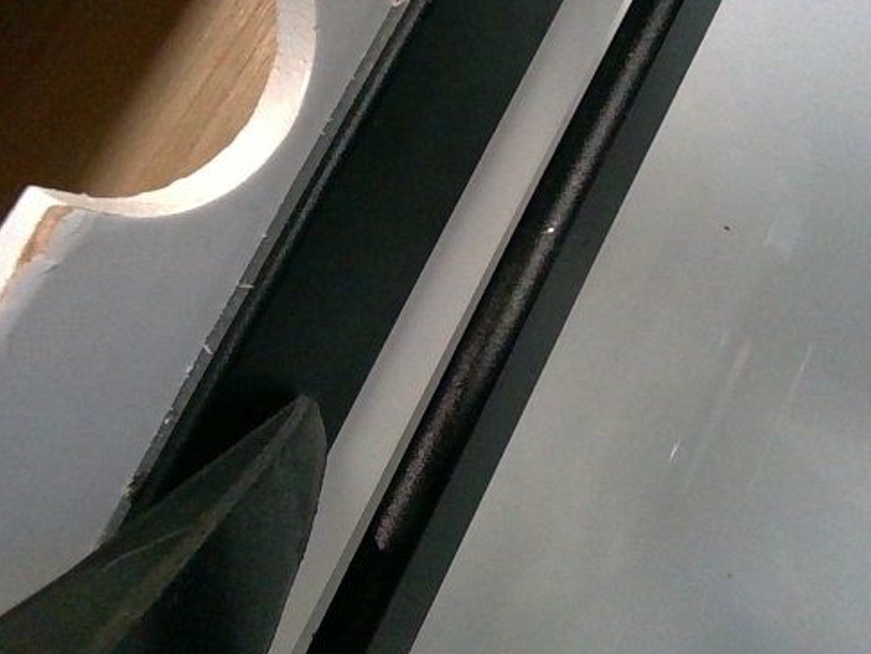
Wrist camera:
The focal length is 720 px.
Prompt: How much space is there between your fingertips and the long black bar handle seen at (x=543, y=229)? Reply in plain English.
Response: Distance from the claw tips to the long black bar handle seen at (x=543, y=229) is estimated at 0.028 m.

